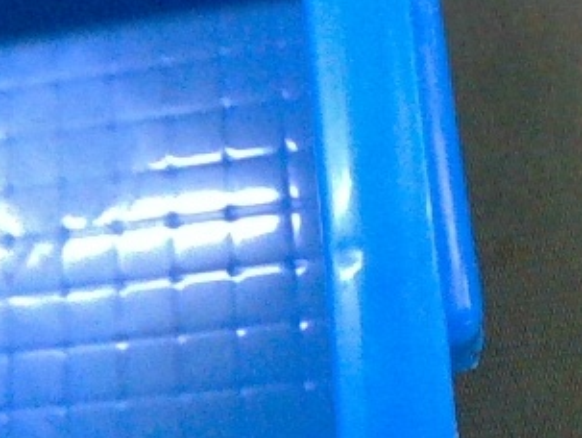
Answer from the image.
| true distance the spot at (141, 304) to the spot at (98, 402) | 1.4 in |
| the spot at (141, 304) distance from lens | 10.7 in |
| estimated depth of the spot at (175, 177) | 11.2 in |
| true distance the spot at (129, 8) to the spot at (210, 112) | 2.2 in |
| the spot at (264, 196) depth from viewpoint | 10.9 in |
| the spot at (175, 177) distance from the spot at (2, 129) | 2.9 in |
